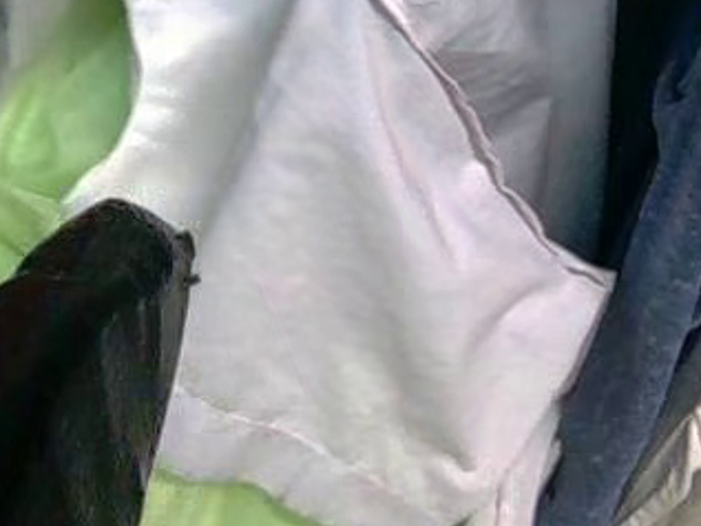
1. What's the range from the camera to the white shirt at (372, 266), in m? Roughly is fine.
0.24 meters
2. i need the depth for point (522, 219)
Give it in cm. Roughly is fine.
27 centimeters
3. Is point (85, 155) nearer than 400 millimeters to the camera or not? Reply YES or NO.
YES
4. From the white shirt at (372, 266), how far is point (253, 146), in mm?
46 millimeters
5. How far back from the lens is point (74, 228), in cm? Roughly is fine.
9 centimeters
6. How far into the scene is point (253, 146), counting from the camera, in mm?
227 millimeters
